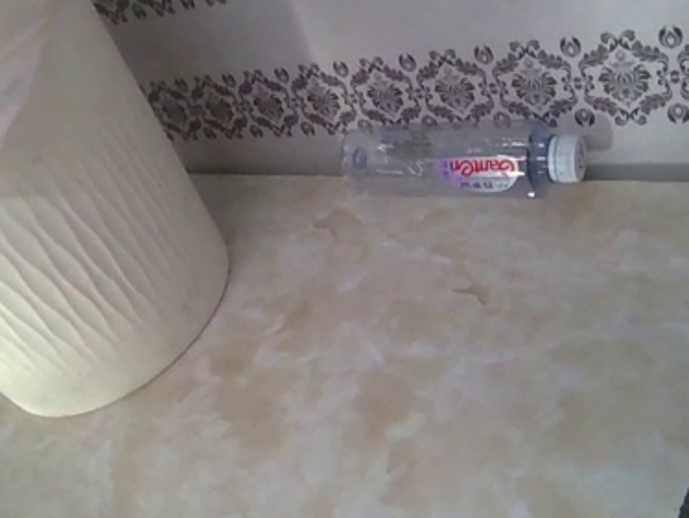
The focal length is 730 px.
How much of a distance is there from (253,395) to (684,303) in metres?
0.275

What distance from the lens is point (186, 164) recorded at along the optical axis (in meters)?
0.759

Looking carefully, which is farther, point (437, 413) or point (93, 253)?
point (93, 253)

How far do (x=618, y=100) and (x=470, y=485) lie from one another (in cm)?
26.9

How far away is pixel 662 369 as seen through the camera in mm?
394

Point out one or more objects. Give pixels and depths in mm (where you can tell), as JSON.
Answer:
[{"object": "bin", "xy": [45, 259], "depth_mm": 449}, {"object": "clear white-capped bottle", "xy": [468, 161]}]

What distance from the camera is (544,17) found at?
18.19 inches

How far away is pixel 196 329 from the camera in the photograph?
555 mm

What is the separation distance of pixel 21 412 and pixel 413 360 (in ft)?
1.081

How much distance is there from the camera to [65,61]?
0.427m

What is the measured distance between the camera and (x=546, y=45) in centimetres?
47.6

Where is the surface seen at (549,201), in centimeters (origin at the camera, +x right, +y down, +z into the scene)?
(14.5, -4.1, 51.8)

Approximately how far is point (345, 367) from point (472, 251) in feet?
0.401

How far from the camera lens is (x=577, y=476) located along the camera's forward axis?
14.53 inches

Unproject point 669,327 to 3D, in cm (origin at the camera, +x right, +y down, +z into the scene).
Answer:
(18.2, 3.8, 41.1)

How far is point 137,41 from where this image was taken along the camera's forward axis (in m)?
0.650

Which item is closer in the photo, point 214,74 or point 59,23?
point 59,23

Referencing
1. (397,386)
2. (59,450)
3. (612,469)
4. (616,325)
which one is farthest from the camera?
(59,450)
